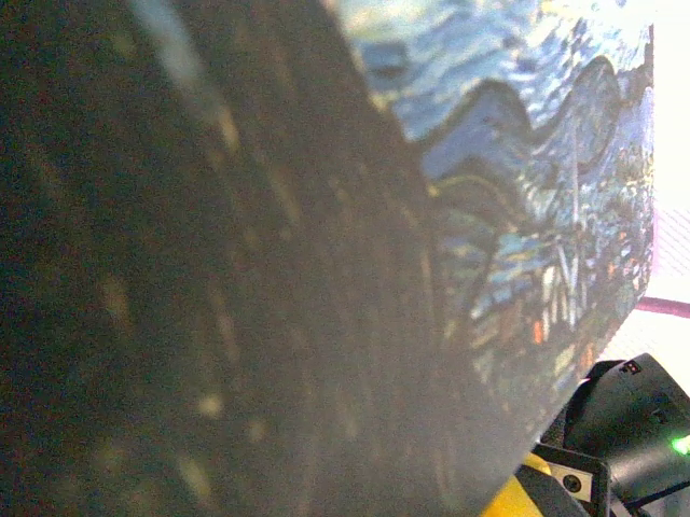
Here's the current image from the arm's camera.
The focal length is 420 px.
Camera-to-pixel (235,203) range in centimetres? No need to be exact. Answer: 4
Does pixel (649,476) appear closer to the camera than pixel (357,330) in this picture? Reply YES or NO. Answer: NO
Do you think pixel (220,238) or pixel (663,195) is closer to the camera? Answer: pixel (220,238)
